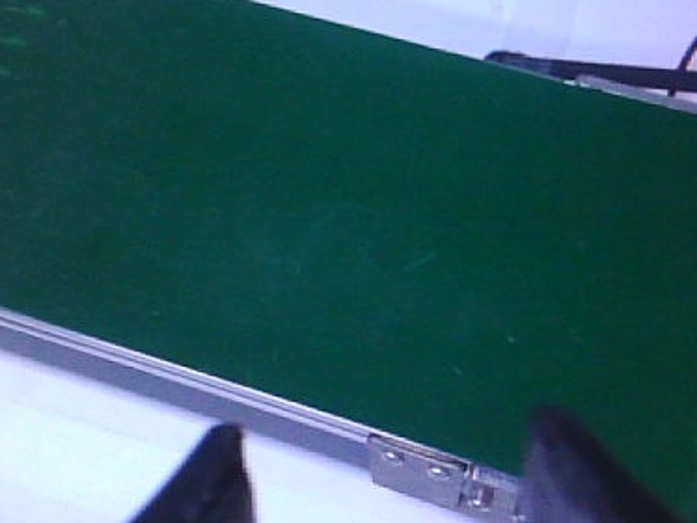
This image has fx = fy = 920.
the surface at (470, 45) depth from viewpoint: 43.5 cm.
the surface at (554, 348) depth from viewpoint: 30.3 cm.
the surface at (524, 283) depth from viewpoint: 31.3 cm.
